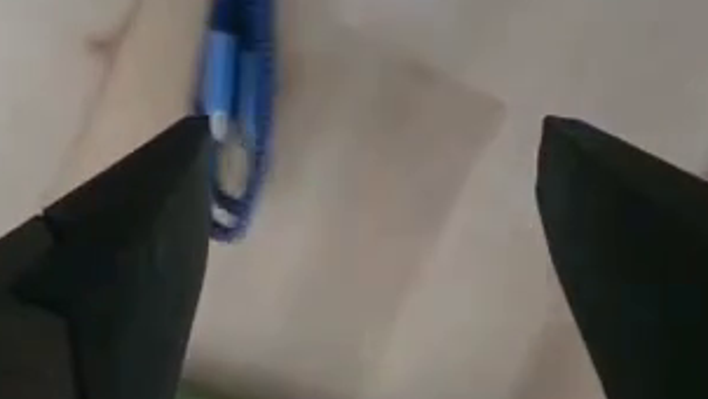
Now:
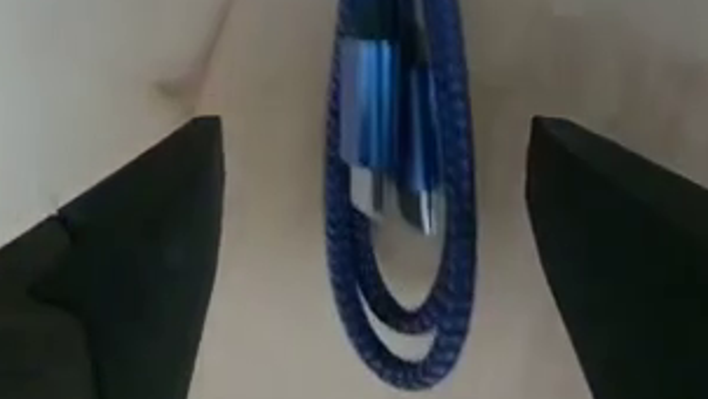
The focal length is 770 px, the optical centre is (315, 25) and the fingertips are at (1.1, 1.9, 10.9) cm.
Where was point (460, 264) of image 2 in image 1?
[257, 170]
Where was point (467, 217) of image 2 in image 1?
[261, 142]
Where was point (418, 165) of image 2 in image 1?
[243, 110]
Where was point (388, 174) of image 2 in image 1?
[229, 116]
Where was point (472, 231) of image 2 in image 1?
[262, 150]
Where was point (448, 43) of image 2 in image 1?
[267, 38]
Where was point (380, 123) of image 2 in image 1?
[225, 83]
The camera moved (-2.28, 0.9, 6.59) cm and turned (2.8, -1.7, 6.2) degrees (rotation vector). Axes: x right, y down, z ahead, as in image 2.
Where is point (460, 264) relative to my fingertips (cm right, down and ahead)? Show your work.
Same point in image 1: (257, 170)
Lens distortion: small
With the camera's turn undone = (257, 170) rotated by (-2.8, 1.7, -6.2) degrees = (298, 213)
Parallax in x = 298 - 460 = -162 px
Pixels from centre = 298 - 315 = -17 px
Depth = (focal length * move right - pixels from centre * move ahead) / parallax = (770 * (-2.28) - (-17) * 6.59) / (-162) = (-1755.6 - (-112.03)) / (-162) = -1643.57 / (-162) = 10.1 cm
Right of the camera = (x - centre x) * depth / focal length = (460 - 315) * 10.1 / 770 = 1.9 cm
Down from the camera = (y - centre y) * depth / focal length = (264 - 25) * 10.1 / 770 = 3.1 cm
From the fingertips = (right, down, depth) - fingertips = (1.9, 3.1, 10.1) - (1.1, 1.9, 10.9) = (0.8, 1.2, -0.8) cm
Between the fingers? yes
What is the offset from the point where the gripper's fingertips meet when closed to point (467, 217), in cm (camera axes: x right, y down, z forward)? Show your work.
Same point in image 1: (261, 142)
Lens distortion: small
With the camera's turn undone = (261, 142) rotated by (-2.8, 1.7, -6.2) degrees = (299, 185)
Parallax in x = 299 - 467 = -168 px
Pixels from centre = 299 - 315 = -16 px
Depth = (focal length * move right - pixels from centre * move ahead) / parallax = (770 * (-2.28) - (-16) * 6.59) / (-168) = (-1755.6 - (-105.44)) / (-168) = -1650.16 / (-168) = 9.8 cm
Right of the camera = (x - centre x) * depth / focal length = (467 - 315) * 9.8 / 770 = 1.9 cm
Down from the camera = (y - centre y) * depth / focal length = (217 - 25) * 9.8 / 770 = 2.4 cm
From the fingertips = (right, down, depth) - fingertips = (1.9, 2.4, 9.8) - (1.1, 1.9, 10.9) = (0.8, 0.5, -1.1) cm
Between the fingers? yes
